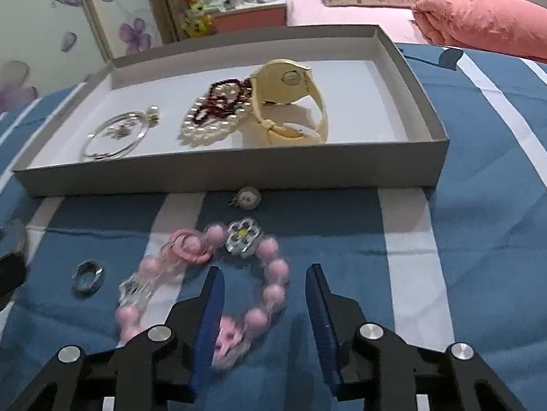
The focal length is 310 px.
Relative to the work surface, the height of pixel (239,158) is 2.9 centimeters.
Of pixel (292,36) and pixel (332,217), pixel (332,217) is lower.
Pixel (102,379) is 6.3 centimeters above the work surface.
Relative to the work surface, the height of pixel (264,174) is 1.7 centimeters.
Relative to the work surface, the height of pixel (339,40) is 1.8 centimeters.
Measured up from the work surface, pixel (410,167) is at 1.8 centimeters.
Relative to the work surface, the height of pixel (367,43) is 1.6 centimeters.
